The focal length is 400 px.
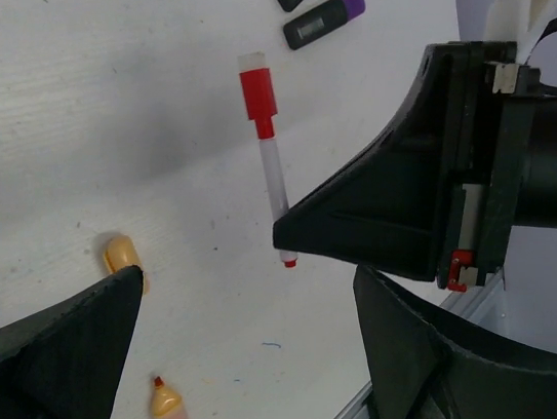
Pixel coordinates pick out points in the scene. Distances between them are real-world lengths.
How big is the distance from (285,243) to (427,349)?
0.410 ft

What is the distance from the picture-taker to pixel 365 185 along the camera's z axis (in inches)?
6.97

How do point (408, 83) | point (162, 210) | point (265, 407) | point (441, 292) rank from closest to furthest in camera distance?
1. point (162, 210)
2. point (265, 407)
3. point (408, 83)
4. point (441, 292)

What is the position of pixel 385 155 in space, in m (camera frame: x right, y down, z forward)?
(0.045, -0.023, 0.168)

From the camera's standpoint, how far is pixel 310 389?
16.35 inches

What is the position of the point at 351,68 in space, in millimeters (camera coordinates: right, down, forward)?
(76, -147, 414)

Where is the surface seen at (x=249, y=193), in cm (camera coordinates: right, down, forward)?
(-2.5, -1.4, 34.2)

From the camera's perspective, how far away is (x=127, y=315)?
0.424 ft

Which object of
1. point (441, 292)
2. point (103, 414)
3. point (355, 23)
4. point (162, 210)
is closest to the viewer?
point (103, 414)

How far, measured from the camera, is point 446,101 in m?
0.150

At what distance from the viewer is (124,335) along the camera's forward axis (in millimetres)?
126

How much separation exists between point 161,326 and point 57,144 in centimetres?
14.8

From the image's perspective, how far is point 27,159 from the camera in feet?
0.762

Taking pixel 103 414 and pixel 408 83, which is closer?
pixel 103 414

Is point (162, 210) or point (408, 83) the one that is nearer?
point (162, 210)

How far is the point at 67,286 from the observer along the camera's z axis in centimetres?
25.3

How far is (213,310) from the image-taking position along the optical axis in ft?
1.079

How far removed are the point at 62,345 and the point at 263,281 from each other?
0.912ft

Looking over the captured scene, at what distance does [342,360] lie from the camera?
0.445 m

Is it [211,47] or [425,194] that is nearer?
[425,194]

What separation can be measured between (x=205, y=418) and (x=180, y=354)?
66mm

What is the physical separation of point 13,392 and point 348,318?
40.5cm

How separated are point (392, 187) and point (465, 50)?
0.193 ft
